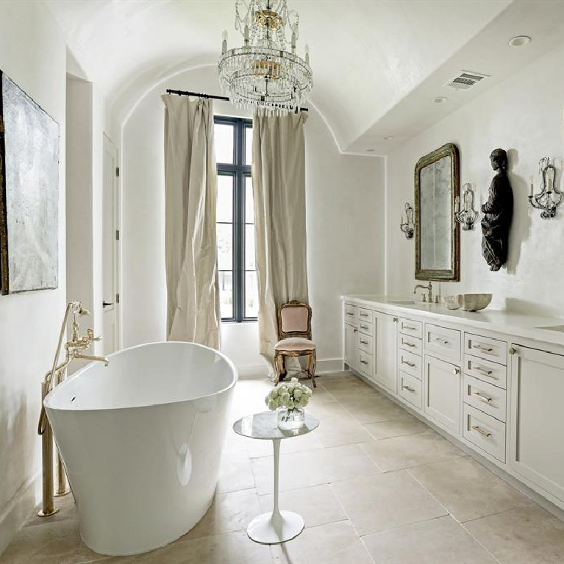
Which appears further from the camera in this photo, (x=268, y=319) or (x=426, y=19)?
(x=268, y=319)

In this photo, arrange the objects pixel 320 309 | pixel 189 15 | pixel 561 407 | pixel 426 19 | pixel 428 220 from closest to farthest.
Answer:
pixel 561 407 < pixel 426 19 < pixel 189 15 < pixel 428 220 < pixel 320 309

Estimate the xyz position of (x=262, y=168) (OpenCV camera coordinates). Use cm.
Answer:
(-22, -131, 436)

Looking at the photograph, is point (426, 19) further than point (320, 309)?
No

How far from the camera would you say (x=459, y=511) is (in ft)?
6.61

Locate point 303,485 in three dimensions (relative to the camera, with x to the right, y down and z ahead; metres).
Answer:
(0.13, 1.22, 2.27)

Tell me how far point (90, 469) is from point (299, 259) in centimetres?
324

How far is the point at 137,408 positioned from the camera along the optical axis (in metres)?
1.58

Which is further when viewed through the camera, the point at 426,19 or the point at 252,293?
the point at 252,293

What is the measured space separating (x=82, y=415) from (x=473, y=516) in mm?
1990

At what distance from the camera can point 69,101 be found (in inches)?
116

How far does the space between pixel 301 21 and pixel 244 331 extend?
320cm

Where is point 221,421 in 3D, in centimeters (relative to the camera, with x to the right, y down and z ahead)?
(-31, 73, 197)

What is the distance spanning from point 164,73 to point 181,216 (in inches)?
61.6

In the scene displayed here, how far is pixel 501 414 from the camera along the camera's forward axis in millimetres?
2311

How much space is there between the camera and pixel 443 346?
9.36ft

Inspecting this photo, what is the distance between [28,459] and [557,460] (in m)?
2.78

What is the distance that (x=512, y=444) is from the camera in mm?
2221

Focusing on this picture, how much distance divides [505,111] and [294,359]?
3161 millimetres

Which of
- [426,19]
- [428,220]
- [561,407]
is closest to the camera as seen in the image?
[561,407]

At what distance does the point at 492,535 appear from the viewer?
1832 millimetres

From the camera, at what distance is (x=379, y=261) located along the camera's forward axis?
16.3 ft

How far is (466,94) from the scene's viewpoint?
3219 mm
